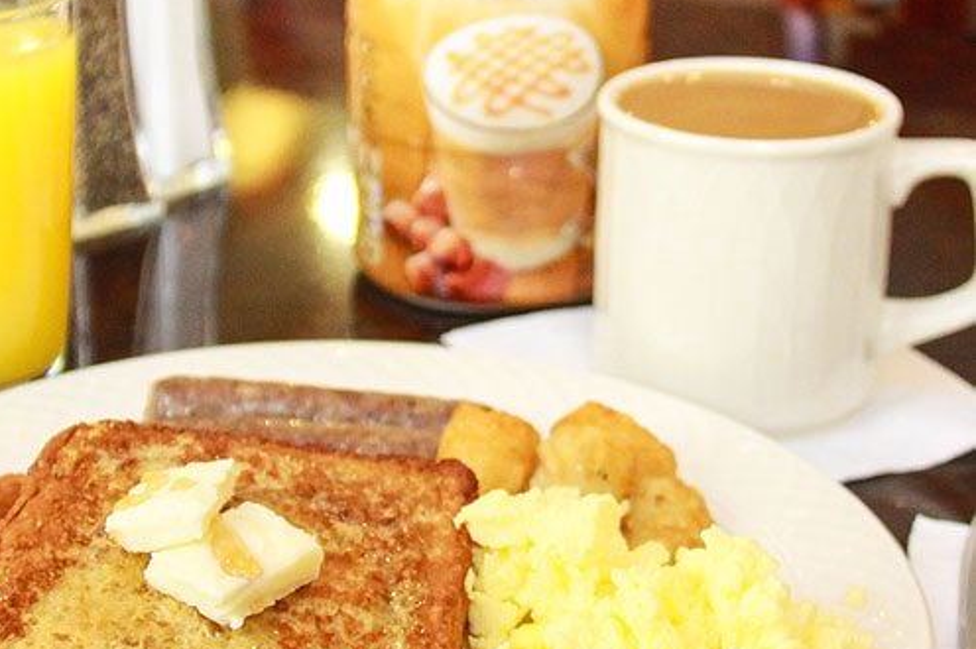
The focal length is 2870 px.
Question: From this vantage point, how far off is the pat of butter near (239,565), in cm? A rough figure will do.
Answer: 69 centimetres

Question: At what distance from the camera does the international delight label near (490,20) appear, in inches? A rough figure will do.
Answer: 35 inches

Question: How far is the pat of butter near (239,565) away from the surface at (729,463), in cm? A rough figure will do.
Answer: 17 centimetres

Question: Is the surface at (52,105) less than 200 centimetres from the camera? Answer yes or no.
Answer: yes

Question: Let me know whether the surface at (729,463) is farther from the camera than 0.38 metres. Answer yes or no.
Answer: yes

